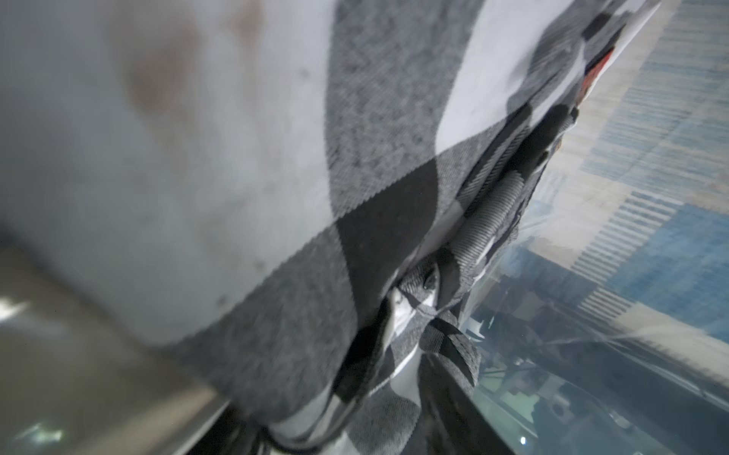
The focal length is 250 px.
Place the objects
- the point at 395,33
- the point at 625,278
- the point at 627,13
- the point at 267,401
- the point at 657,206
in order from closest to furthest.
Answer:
the point at 395,33, the point at 267,401, the point at 627,13, the point at 657,206, the point at 625,278

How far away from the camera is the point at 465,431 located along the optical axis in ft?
0.20

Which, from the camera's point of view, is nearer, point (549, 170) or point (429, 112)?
point (429, 112)

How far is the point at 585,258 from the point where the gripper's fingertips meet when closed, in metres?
0.68

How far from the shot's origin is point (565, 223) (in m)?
0.55

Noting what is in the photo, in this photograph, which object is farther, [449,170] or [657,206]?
[657,206]

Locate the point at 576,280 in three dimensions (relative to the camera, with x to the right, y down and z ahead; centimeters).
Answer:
(51.1, 12.7, 59.0)

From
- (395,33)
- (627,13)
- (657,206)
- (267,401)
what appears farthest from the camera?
(657,206)

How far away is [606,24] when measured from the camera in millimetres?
116

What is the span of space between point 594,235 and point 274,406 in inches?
27.04

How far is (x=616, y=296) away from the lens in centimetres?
55.4

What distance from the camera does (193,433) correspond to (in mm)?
73

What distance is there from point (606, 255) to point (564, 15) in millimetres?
652

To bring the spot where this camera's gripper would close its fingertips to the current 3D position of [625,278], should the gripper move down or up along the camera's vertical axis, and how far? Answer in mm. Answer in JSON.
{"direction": "down", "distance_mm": 60}

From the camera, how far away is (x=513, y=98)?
93 millimetres

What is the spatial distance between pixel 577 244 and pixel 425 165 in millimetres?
672

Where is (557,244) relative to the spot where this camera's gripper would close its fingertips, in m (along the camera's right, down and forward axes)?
(0.458, -0.003, 0.484)

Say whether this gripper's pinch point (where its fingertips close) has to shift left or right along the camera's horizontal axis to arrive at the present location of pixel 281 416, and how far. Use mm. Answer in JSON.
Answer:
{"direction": "left", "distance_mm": 22}

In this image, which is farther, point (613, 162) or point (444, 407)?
point (613, 162)

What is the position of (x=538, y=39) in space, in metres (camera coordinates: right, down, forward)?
(0.055, -0.052, 0.077)

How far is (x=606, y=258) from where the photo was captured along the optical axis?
532 millimetres

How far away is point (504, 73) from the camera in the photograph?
0.245 feet

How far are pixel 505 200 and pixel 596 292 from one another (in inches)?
26.59

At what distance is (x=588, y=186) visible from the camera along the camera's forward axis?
49.3 cm

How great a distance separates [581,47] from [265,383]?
0.17 meters

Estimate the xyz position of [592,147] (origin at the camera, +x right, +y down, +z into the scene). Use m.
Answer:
(0.430, -0.128, 0.464)

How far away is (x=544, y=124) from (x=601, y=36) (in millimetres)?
45
